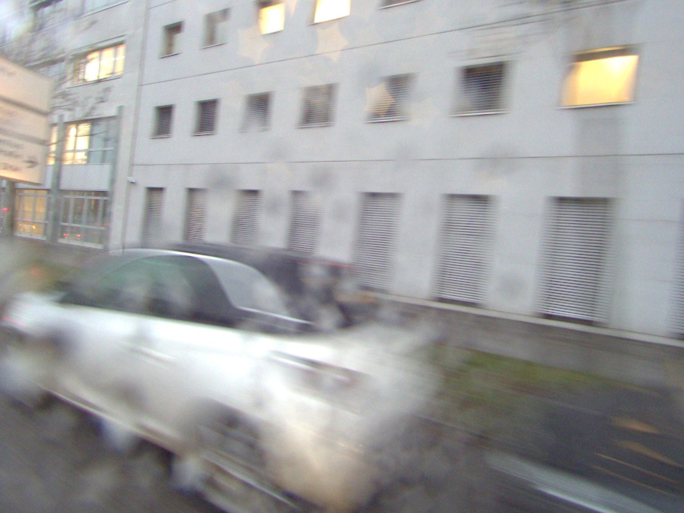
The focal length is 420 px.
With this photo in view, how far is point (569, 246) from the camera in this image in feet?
34.9

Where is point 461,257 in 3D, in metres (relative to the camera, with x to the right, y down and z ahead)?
(3.33, 0.04, 11.91)

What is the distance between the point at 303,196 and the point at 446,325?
756cm

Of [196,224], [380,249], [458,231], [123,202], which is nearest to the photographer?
[458,231]

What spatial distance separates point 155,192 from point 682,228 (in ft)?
60.1

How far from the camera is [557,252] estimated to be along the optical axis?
10.8 metres

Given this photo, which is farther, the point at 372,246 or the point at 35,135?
the point at 372,246

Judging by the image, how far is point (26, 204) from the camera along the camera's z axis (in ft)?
81.2

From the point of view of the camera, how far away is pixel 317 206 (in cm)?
1433

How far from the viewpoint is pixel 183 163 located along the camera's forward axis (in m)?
17.6

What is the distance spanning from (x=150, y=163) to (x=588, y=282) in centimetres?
1733

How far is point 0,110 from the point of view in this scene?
907 cm

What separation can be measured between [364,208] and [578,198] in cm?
586

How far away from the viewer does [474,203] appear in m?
11.9

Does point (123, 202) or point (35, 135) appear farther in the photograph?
point (123, 202)

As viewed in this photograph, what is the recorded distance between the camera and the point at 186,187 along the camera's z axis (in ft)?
56.8

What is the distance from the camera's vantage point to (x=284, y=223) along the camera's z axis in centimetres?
1476

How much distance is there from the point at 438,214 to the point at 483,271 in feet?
6.44

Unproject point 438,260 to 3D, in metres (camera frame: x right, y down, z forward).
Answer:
(2.73, 0.12, 12.08)

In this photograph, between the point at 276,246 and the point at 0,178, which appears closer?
the point at 0,178

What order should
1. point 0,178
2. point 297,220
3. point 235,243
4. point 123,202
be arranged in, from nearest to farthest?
point 0,178 < point 297,220 < point 235,243 < point 123,202

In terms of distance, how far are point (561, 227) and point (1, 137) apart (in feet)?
43.4

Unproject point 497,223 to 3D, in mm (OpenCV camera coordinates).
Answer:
(4108, -830, 11331)
